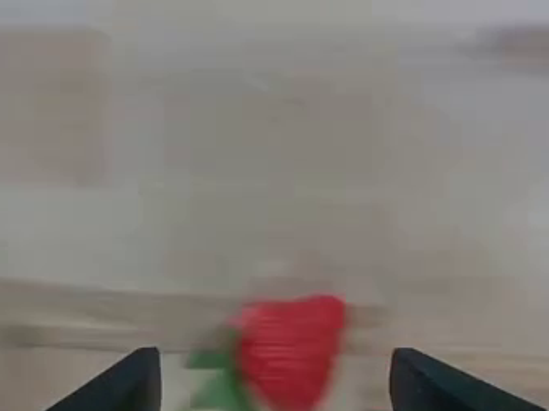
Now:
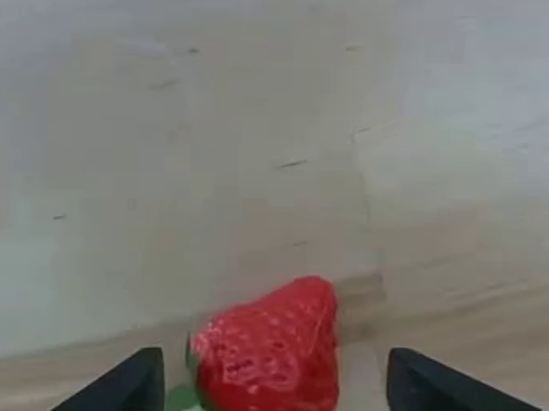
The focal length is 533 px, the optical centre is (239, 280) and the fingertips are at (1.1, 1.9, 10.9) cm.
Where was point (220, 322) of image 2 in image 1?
[259, 308]
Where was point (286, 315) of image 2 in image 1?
[310, 319]
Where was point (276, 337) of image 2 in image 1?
[300, 332]
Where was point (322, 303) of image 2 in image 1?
[337, 318]
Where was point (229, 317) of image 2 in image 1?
[267, 307]
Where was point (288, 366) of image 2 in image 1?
[303, 355]
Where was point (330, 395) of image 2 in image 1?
[324, 387]
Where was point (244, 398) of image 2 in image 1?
[263, 370]
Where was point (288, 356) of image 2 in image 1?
[305, 348]
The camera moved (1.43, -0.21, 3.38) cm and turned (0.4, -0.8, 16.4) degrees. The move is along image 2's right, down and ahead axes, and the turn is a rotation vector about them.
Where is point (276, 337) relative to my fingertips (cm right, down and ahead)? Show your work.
Match in image 1: (300, 332)
Lens distortion: small
With the camera's turn undone = (300, 332) rotated by (-0.4, 0.8, -16.4) degrees = (320, 315)
Parallax in x = 320 - 276 = 44 px
Pixels from centre = 320 - 239 = 81 px
Depth = (focal length × move right - pixels from centre × move ahead) / parallax = (533 × 1.43 - 81 × 3.38) / 44 = (762.19 - 273.78) / 44 = 488.41 / 44 = 11.1 cm
Right of the camera = (x - centre x) × depth / focal length = (276 - 239) × 11.1 / 533 = 0.8 cm
Down from the camera = (y - centre y) × depth / focal length = (337 - 280) × 11.1 / 533 = 1.2 cm
Offset = (right, down, depth) - fingertips = (0.8, 1.2, 11.1) - (1.1, 1.9, 10.9) = (-0.3, -0.7, 0.2) cm
Between the fingers? yes
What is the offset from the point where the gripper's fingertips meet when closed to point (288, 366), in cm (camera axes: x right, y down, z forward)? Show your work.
Match in image 1: (303, 355)
Lens distortion: small
With the camera's turn undone = (303, 355) rotated by (-0.4, 0.8, -16.4) degrees = (330, 337)
Parallax in x = 330 - 288 = 42 px
Pixels from centre = 330 - 239 = 91 px
Depth = (focal length × move right - pixels from centre × move ahead) / parallax = (533 × 1.43 - 91 × 3.38) / 42 = (762.19 - 307.58) / 42 = 454.61 / 42 = 10.8 cm
Right of the camera = (x - centre x) × depth / focal length = (288 - 239) × 10.8 / 533 = 1.0 cm
Down from the camera = (y - centre y) × depth / focal length = (366 - 280) × 10.8 / 533 = 1.7 cm
Offset = (right, down, depth) - fingertips = (1.0, 1.7, 10.8) - (1.1, 1.9, 10.9) = (-0.1, -0.2, -0.1) cm
Between the fingers? yes
